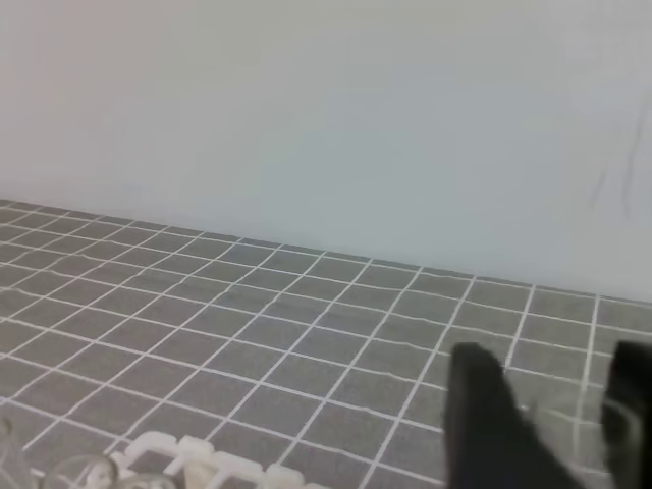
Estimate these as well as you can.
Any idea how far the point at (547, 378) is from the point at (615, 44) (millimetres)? ~233 millimetres
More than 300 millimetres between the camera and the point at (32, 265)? Yes
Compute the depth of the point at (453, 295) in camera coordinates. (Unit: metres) ~0.522 metres
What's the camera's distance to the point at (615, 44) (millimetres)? ~429 millimetres
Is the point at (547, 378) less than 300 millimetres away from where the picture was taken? No
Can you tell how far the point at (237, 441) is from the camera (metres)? ~0.363 metres
